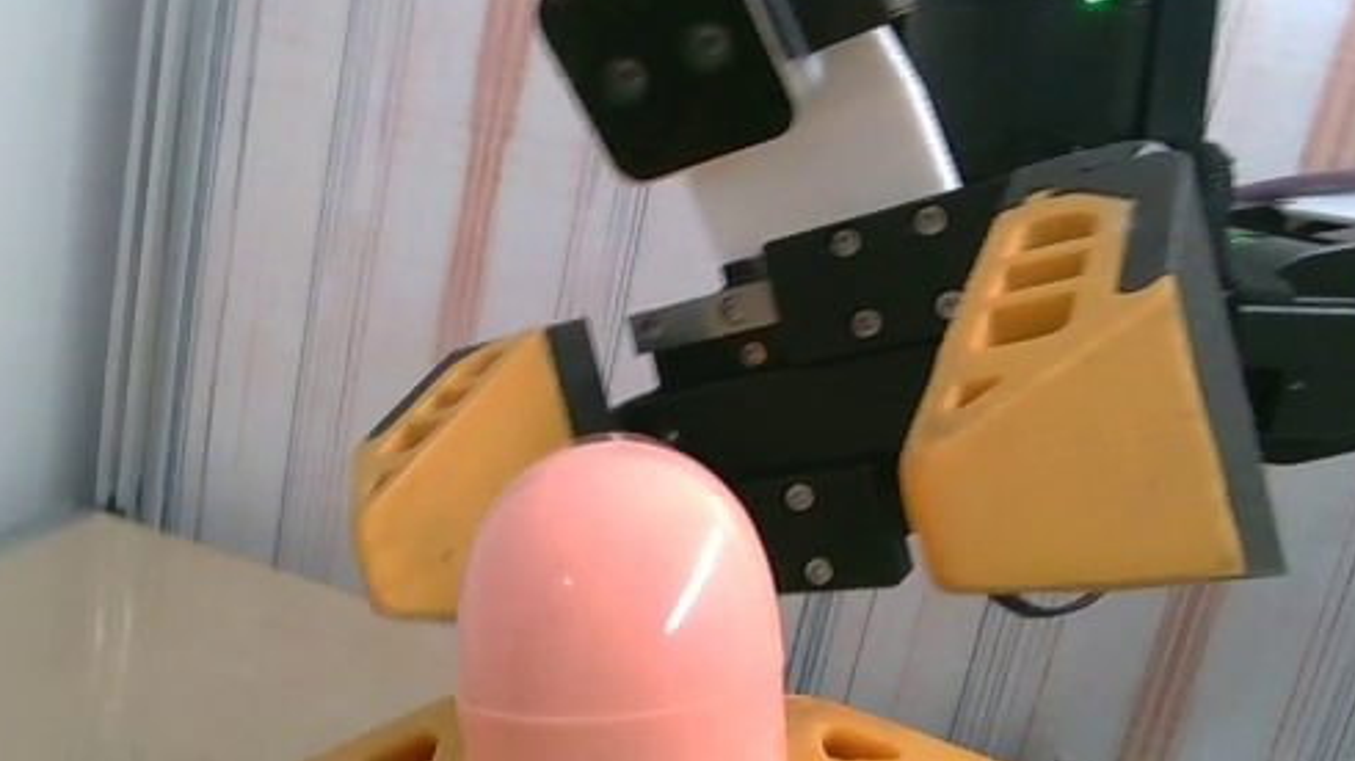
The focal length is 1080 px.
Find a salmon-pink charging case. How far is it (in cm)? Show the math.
Position in the image: (619, 624)
Edges: (463, 741), (783, 728)
Apparent size = √((783 - 463)² + (741 - 728)²) = 320 px
Real size ≈ 2.1 cm
Depth = focal length × real size / apparent size = 1080 × 2.1 / 320 = 7.1 cm
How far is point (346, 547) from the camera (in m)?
0.83
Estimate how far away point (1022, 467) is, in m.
0.11
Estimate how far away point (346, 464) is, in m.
0.82
